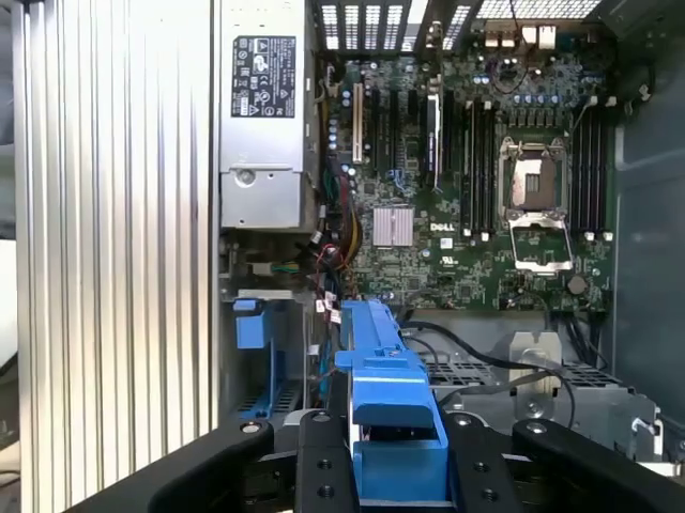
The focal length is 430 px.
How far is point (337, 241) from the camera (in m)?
0.445
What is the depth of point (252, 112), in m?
0.335
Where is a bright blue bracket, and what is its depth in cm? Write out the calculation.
Position in the image: (391, 387)
Edges: (352, 408), (432, 394)
Span in the image = √((432 − 352)² + (408 − 394)²) = 81 px
True span ≈ 1.9 cm
Distance from the camera = focal length × true span / span in the image = 430 × 1.9 / 81 = 10.1 cm
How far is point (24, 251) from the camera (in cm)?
52.2
